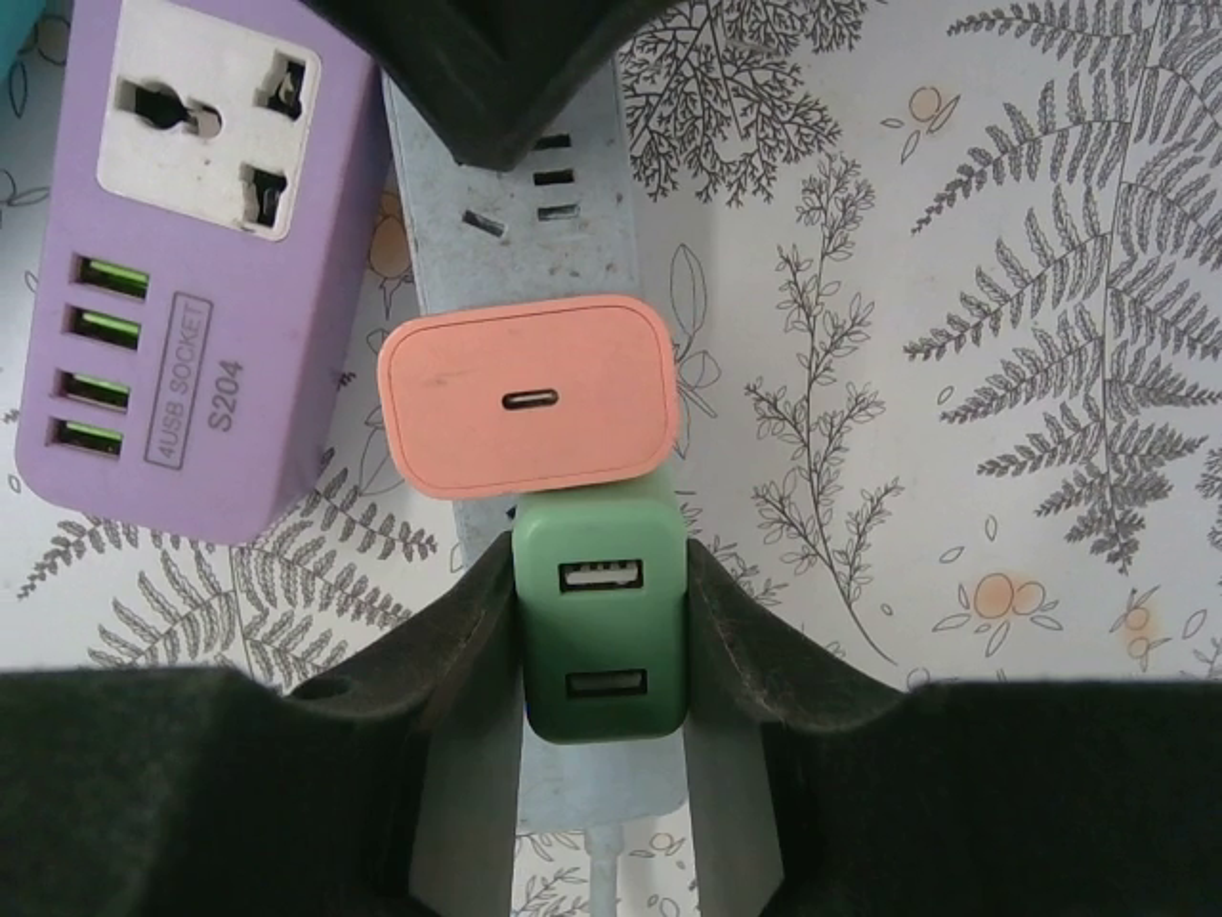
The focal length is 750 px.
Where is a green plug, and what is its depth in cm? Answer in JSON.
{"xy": [600, 650], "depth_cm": 11.6}
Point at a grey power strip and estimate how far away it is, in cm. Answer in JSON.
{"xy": [573, 239], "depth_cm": 14.4}
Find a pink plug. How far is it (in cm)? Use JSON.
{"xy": [531, 398], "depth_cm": 10.9}
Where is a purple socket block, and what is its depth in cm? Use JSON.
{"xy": [191, 287], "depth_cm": 13.8}
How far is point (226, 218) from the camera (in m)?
0.136
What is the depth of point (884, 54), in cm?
16.7
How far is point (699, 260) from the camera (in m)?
0.175
